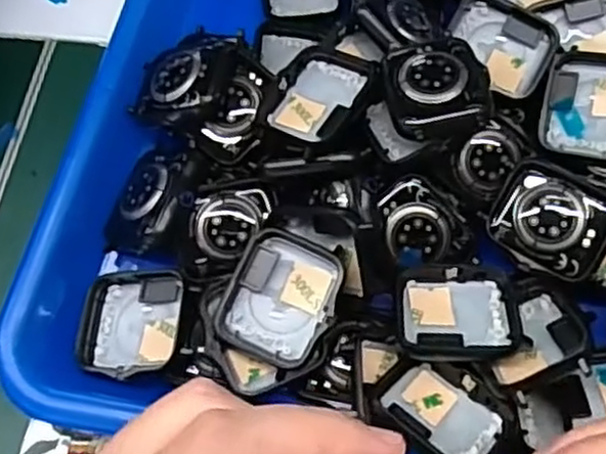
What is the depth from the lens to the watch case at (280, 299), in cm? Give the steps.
Edge pixels: (310, 242), (253, 356)
Actual span across the line of sight ≈ 4.4 cm
Span in pixels = √((310 − 253)² + (356 − 242)²) = 127 px
Focal length ≈ 730 px
Distance = focal length × actual span / span in pixels = 730 × 4.4 / 127 = 25.3 cm
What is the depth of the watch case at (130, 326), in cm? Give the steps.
Edge pixels: (126, 272), (126, 379)
Actual span across the line of sight ≈ 3.8 cm
Span in pixels = 379 − 272 = 107 px
Distance = focal length × actual span / span in pixels = 730 × 3.8 / 107 = 25.9 cm
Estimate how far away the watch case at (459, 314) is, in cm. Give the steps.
Edge pixels: (397, 315), (518, 315)
Actual span across the line of sight ≈ 4.2 cm
Span in pixels = 518 − 397 = 121 px
Distance = focal length × actual span / span in pixels = 730 × 4.2 / 121 = 25.3 cm
